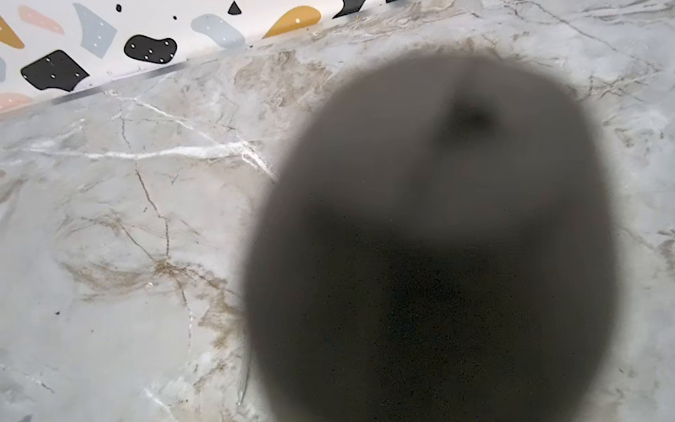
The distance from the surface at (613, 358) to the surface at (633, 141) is 13.0cm.
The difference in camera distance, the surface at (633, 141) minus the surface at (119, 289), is -6.1cm.
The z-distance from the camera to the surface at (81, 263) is 34.6cm.
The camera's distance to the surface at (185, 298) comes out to 29.9cm.
